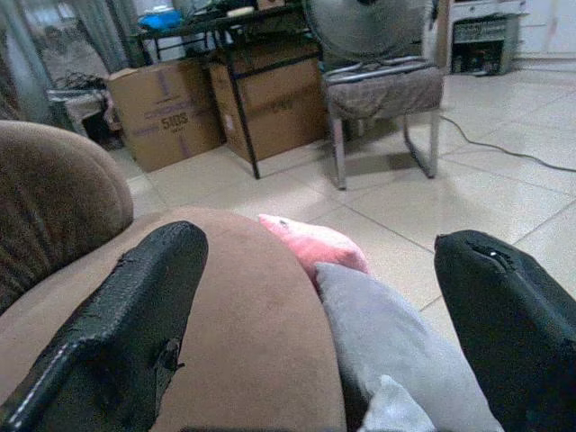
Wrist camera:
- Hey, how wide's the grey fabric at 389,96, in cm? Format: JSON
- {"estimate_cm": 14.3}
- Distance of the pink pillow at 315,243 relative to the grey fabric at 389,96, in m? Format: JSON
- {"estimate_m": 0.822}
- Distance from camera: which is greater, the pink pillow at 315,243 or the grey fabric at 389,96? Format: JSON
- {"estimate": "grey fabric"}
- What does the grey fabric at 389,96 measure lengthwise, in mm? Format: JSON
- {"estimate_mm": 387}
